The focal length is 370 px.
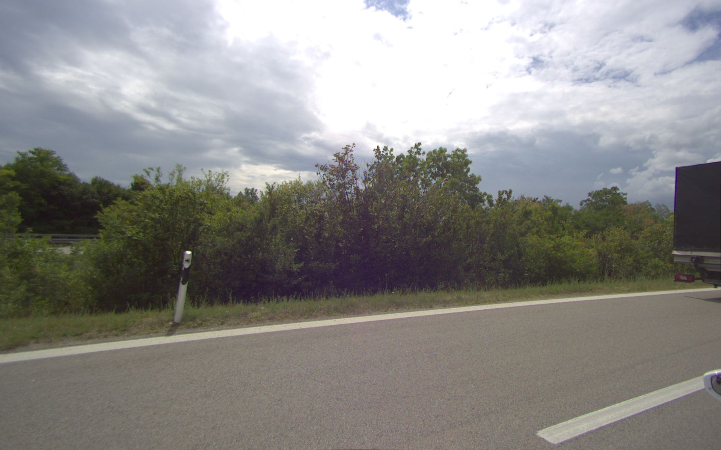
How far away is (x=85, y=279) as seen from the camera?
34.6 feet

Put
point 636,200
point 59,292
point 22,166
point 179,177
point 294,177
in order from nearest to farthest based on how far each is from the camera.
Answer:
point 59,292 → point 179,177 → point 294,177 → point 22,166 → point 636,200

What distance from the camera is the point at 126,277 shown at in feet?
32.8

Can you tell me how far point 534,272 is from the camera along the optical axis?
1628 centimetres

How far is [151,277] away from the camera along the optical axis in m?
11.3

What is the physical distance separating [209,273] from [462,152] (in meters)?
16.6

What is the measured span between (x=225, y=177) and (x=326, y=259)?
201 inches

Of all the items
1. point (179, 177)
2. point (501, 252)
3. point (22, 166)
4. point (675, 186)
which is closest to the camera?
point (675, 186)

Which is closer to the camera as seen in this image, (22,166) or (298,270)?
(298,270)

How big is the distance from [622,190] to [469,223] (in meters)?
69.2

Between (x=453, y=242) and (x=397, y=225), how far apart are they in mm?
2280

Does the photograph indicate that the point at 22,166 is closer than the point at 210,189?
No

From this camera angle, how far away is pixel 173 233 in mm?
11606

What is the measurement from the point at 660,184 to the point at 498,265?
7.18m

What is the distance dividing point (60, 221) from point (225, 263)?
5364cm

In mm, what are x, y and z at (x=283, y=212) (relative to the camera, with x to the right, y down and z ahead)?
(-2848, -542, 13198)

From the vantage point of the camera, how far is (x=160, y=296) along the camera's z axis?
35.7 ft

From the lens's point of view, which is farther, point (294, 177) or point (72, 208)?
point (72, 208)

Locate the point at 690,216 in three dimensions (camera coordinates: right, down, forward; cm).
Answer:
(787, -25, 890)

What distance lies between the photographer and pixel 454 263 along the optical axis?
48.2 ft

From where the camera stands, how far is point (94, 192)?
5459cm

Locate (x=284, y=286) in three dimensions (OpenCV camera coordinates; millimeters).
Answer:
(-2425, 1750, 11419)

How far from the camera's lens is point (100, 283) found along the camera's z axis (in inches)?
405
